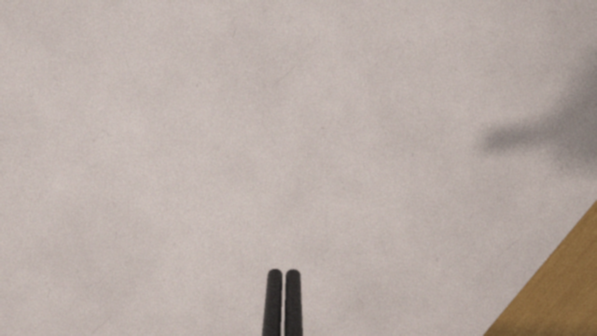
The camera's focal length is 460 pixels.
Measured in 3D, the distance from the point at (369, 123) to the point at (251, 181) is 7.5 centimetres.
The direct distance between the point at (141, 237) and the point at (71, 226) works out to 3.8 centimetres.
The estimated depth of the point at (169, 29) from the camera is 24.0 centimetres.
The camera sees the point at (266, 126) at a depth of 25.8 centimetres.
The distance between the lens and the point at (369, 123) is 26.5 centimetres.
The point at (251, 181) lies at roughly 26.3 centimetres from the camera.
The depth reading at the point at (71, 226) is 25.6 centimetres.
